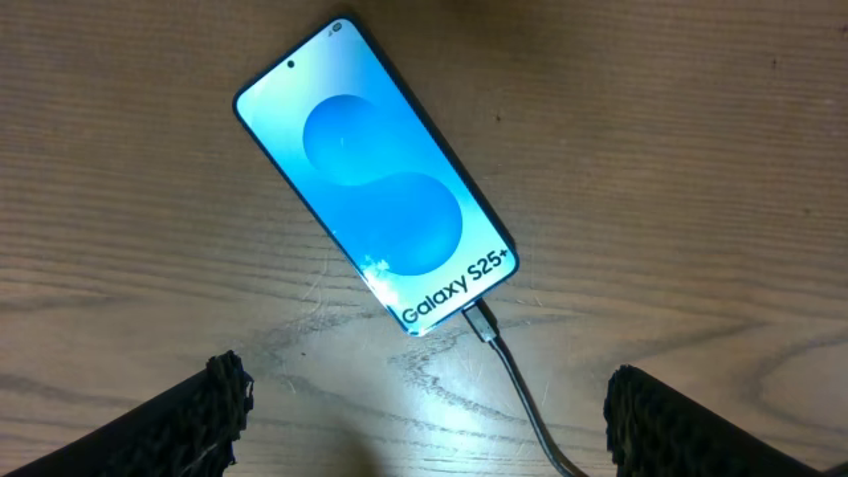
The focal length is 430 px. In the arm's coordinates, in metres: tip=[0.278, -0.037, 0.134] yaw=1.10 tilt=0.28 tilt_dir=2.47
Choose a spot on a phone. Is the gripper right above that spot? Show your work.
Phone: at (331, 114)
Going straight down, the gripper lands at: (411, 254)
Error right in the image ≈ -0.039 m
Error up in the image ≈ 0.071 m
Image right, in the arm's axes = (cos(yaw), sin(yaw)) = (cos(1.10), sin(1.10)) = (0.454, 0.891)
Image up, in the arm's axes = (-sin(yaw), cos(yaw)) = (-0.891, 0.454)
Move = error right · image right + error up · image up = -0.039 · (0.454, 0.891) + 0.071 · (-0.891, 0.454) = (-0.081, -0.003) m
New position = tip + move = (0.278, -0.037) + (-0.081, -0.003) = (0.197, -0.040) m
Length of the move = √((-0.081)² + (-0.003)²) = 0.081 m
Lined up (within 0.02 m)? 0.081 ≥ 0.02, so no
